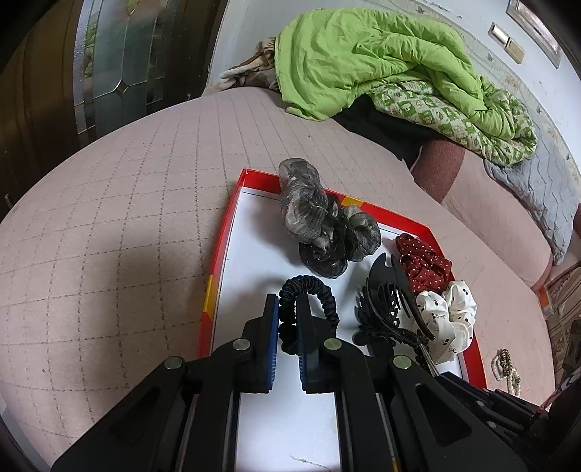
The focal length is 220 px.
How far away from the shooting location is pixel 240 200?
213 millimetres

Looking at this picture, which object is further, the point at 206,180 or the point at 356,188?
the point at 356,188

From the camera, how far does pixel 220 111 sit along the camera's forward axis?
365mm

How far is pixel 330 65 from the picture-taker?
0.369 metres

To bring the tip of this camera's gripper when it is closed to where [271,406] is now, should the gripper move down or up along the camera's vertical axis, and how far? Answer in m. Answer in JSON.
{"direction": "down", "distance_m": 0.064}

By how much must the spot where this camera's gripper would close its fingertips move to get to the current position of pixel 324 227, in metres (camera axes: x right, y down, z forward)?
(0.025, -0.046, 0.025)

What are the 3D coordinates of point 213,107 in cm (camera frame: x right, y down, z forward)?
(-15.1, -27.2, 37.0)

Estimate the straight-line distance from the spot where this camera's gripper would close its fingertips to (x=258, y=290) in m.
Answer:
0.037

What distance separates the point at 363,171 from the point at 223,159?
0.808 feet

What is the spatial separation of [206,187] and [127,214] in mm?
87

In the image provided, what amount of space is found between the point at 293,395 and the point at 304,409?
0.48 inches

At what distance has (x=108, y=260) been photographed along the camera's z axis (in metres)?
0.132

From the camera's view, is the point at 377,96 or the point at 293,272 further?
the point at 377,96

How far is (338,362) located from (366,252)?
0.108 meters

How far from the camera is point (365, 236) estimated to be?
0.540 ft

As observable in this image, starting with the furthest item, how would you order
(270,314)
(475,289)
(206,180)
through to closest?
(475,289), (206,180), (270,314)

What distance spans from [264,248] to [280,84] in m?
0.426

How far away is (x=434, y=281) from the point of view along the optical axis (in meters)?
0.199

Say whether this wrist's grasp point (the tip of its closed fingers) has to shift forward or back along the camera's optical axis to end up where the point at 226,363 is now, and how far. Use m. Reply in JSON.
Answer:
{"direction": "back", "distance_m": 0.063}

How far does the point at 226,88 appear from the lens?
49.9 centimetres

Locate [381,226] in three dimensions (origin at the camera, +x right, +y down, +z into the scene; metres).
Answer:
(0.116, -0.022, 0.263)

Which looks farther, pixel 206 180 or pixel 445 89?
pixel 445 89

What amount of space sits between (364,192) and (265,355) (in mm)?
308

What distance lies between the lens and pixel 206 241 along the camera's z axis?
17.7cm

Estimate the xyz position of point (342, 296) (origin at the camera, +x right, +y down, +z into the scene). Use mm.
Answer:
(44, 44, 179)

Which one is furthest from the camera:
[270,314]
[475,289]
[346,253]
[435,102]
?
[435,102]

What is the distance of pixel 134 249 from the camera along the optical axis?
14.7 centimetres
